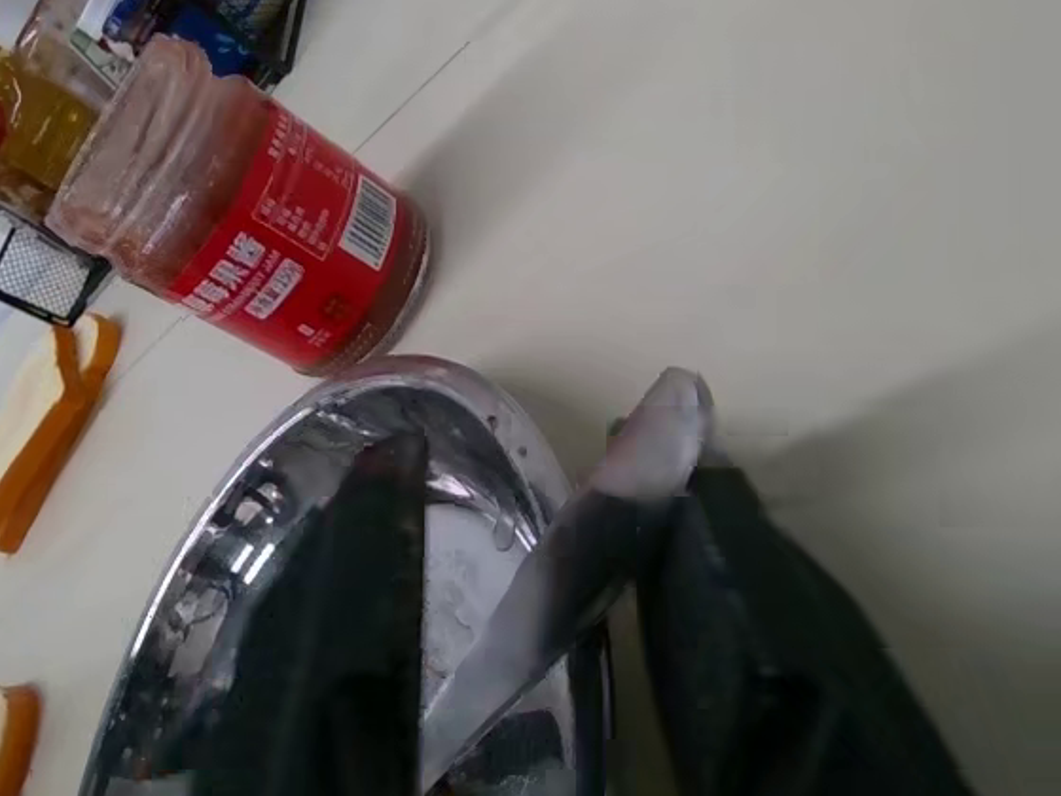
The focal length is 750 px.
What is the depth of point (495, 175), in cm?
19.8
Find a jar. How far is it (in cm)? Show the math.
Pixel: (209, 194)
Edge pixels: (99, 123), (405, 317)
Span in pixels = sqrt((405 - 99)^2 + (317 - 123)^2) = 362 px
Real span ≈ 8.6 cm
Depth = focal length * real span / span in pixels = 750 * 8.6 / 362 = 17.8 cm
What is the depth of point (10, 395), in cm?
48.5
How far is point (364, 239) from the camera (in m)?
0.192
